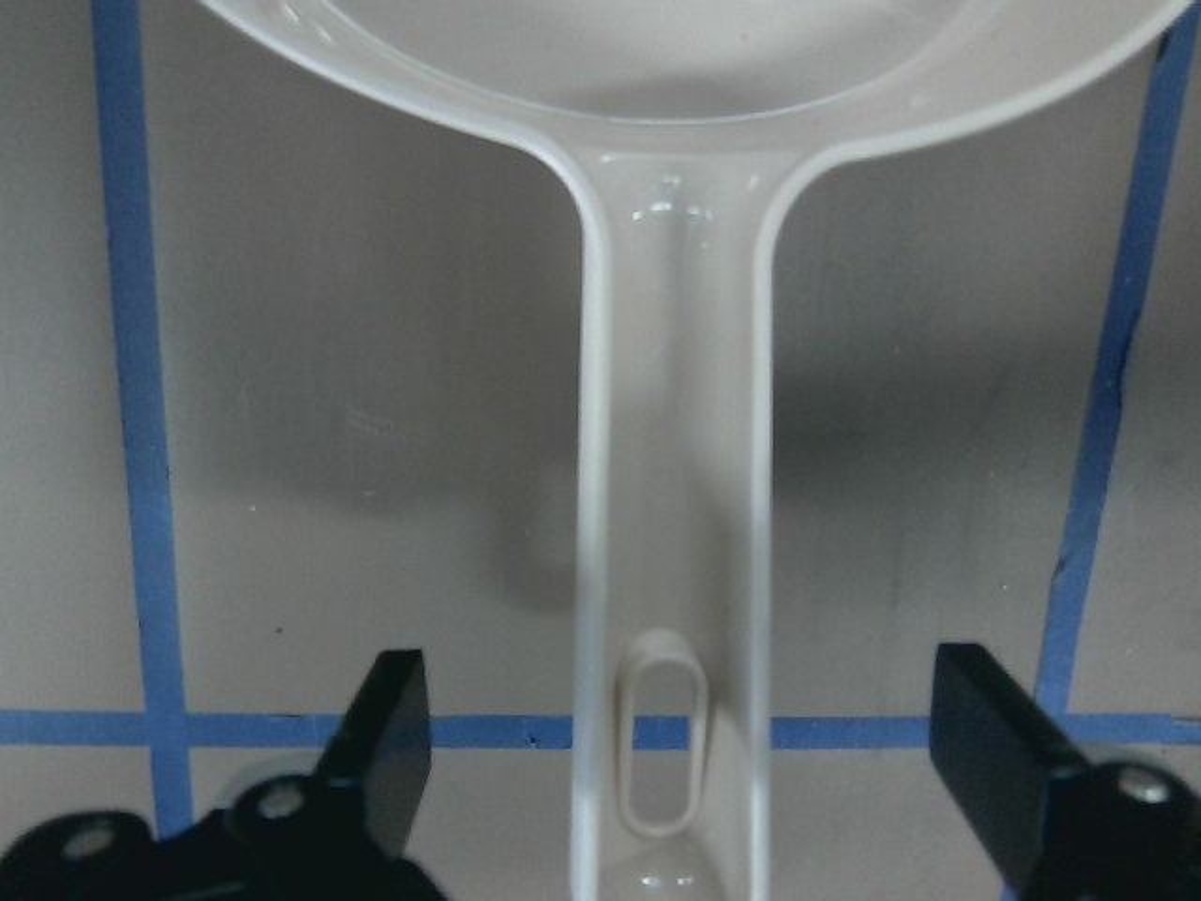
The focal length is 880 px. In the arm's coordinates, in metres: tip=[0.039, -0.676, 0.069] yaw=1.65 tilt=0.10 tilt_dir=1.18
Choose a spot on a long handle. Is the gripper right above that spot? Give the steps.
Long handle: pixel (672, 564)
Where the gripper would land: (657, 586)
Gap right in the image ~ 0.003 m
Gap up in the image ~ 0.005 m
Image right, in the arm's axes = (cos(yaw), sin(yaw)) = (cos(1.65), sin(1.65)) = (-0.079, 0.997)
Image up, in the arm's axes = (-sin(yaw), cos(yaw)) = (-0.997, -0.079)
Move = gap right * image right + gap up * image up = 0.003 * (-0.079, 0.997) + 0.005 * (-0.997, -0.079) = (-0.005, 0.003) m
New position = tip + move = (0.039, -0.676) + (-0.005, 0.003) = (0.034, -0.673) m
Length of the move = sqrt((-0.005)**2 + 0.003**2) = 0.006 m
Lined up (within 0.02 m)? 0.006 < 0.02, so yes
